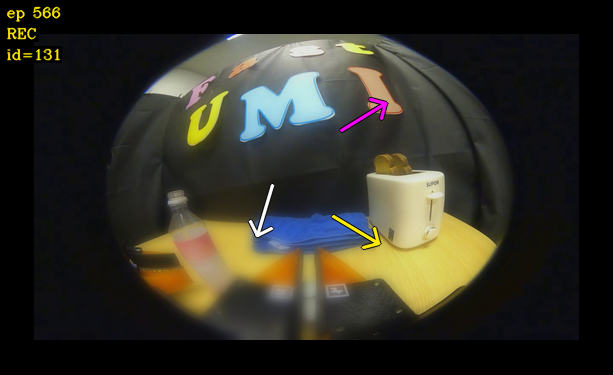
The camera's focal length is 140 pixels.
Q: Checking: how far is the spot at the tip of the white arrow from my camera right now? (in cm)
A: 32.3 centimetres.
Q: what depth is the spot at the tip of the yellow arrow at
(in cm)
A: 25.4 centimetres.
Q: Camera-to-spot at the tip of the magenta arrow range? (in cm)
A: 33.9 centimetres.
